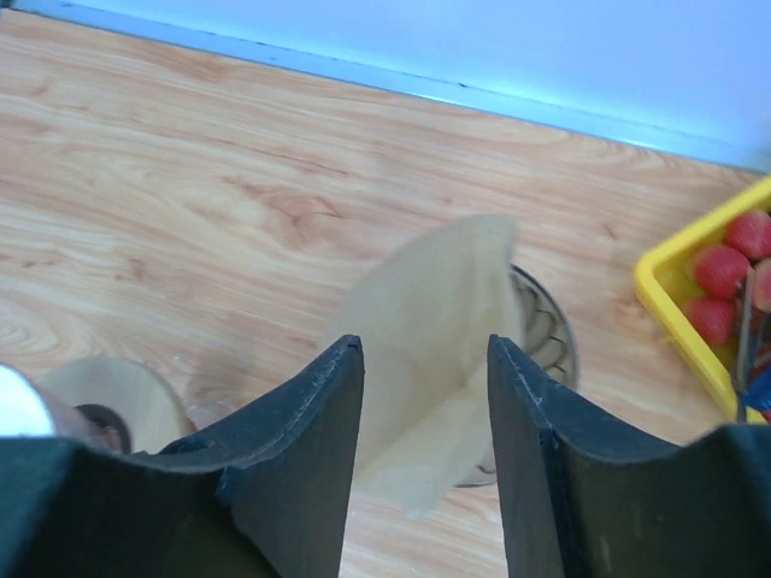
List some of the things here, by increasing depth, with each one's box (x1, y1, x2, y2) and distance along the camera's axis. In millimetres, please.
1. round metal trivet: [458, 265, 578, 488]; 233 mm
2. beige paper roll: [36, 356, 195, 453]; 306 mm
3. red strawberry: [693, 244, 749, 299]; 379 mm
4. red strawberry: [684, 296, 736, 346]; 384 mm

